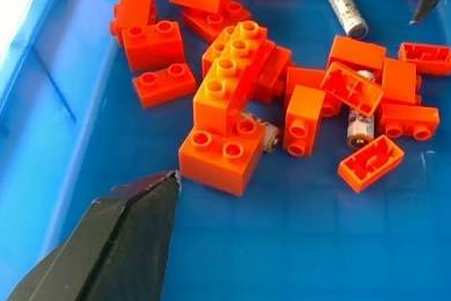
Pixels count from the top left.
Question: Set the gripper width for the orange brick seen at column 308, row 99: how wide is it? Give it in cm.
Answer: 1.5 cm

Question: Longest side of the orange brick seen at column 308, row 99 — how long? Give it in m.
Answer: 0.034 m

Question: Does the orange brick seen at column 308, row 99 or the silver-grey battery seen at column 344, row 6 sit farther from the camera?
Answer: the silver-grey battery

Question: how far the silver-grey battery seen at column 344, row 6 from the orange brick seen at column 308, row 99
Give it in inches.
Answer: 3.8 in

